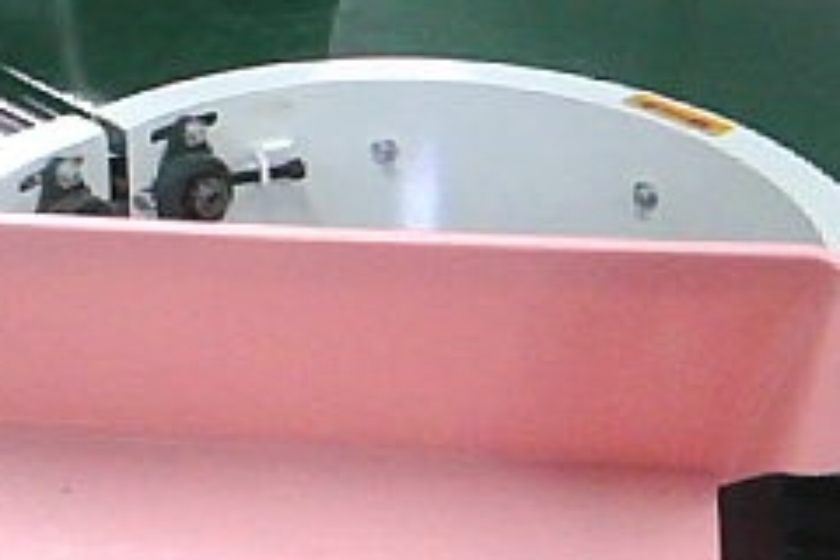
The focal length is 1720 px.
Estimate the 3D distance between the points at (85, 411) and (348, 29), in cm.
101.7
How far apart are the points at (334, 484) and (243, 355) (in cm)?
5.5
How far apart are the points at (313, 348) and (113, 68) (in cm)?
95.7
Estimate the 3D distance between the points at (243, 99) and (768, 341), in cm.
80.9
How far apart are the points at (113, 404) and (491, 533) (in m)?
0.119
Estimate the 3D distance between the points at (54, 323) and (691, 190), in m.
0.783
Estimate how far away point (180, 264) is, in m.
0.465
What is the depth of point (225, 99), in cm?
125.7
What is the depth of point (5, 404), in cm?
51.4
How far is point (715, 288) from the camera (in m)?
0.468
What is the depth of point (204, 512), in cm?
51.7
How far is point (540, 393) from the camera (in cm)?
50.5
